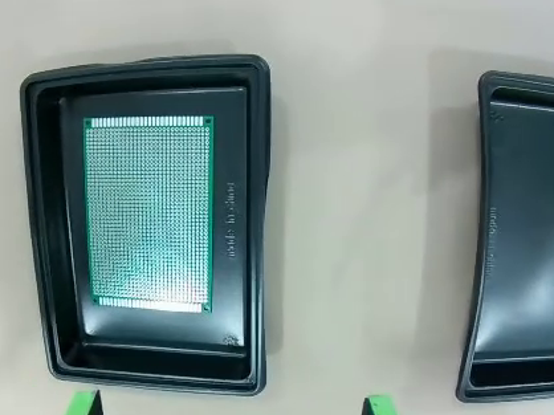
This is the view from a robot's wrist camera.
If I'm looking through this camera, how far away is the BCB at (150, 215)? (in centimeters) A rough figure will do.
28cm from the camera.

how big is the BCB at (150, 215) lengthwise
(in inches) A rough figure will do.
About 5in.

